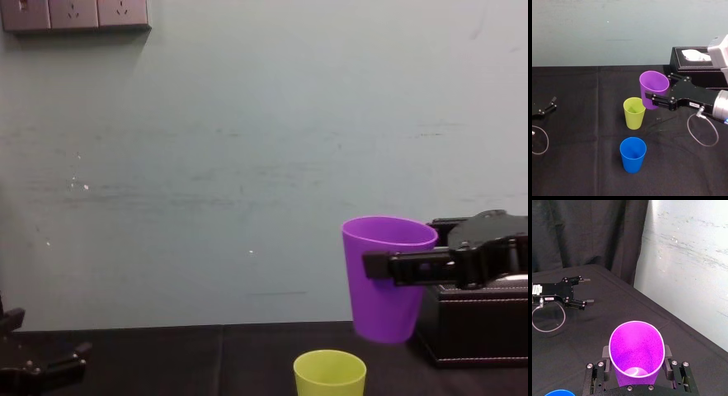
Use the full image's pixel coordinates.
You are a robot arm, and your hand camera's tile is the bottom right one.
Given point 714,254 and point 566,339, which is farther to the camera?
point 714,254

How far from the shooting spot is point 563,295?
0.405 m

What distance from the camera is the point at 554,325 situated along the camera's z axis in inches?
18.73

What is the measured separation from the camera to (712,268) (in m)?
0.690

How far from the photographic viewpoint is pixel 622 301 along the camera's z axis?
62.2cm

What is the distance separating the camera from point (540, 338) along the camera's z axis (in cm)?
42.8

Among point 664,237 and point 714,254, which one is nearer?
point 714,254

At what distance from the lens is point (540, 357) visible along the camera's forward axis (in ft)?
1.239

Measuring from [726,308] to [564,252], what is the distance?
80.0 centimetres

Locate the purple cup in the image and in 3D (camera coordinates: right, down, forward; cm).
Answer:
(636, 348), at (0.8, 6.3, 19.7)

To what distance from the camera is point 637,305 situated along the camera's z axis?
61.3 centimetres

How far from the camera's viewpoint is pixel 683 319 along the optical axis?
0.889m

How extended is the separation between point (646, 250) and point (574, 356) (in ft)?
2.529

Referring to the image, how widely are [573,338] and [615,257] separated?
633 mm

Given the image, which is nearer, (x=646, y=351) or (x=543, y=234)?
(x=646, y=351)

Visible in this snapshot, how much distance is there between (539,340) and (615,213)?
2.235 ft

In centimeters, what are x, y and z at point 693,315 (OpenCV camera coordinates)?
(32.2, 9.1, 82.7)

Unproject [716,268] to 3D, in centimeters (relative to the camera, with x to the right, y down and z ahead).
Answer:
(36.0, -12.1, 67.5)
